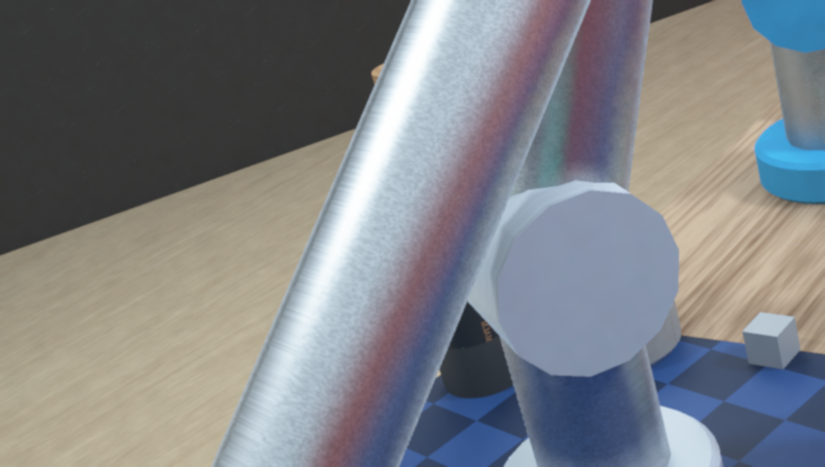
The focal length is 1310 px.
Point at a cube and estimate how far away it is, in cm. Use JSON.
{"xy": [771, 340], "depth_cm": 81.5}
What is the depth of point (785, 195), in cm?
102.0
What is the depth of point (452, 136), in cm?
54.0
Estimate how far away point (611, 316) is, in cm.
63.3
